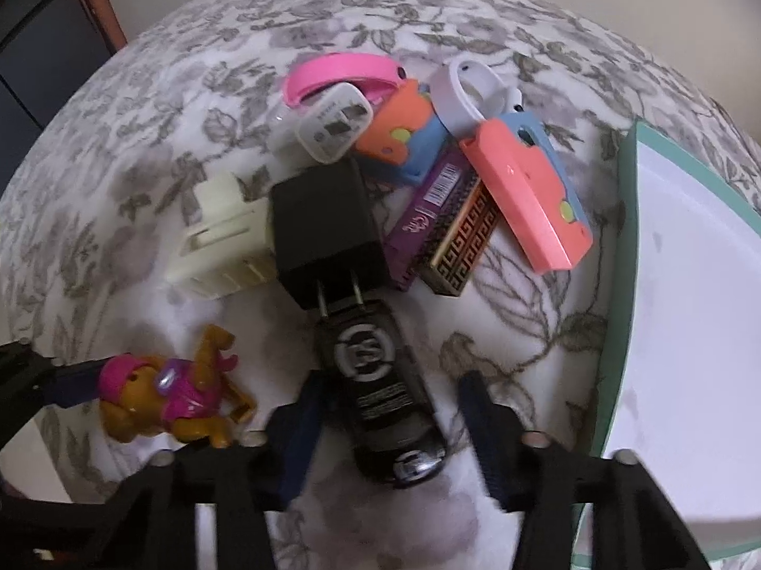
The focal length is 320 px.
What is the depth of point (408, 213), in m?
0.140
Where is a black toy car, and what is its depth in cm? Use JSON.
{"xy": [385, 407], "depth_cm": 9.8}
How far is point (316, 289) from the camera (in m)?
0.114
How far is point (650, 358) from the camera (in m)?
0.117
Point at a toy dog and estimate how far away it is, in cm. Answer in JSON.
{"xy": [149, 395], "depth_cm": 10.1}
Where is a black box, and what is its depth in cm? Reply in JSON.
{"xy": [327, 239], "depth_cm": 10.8}
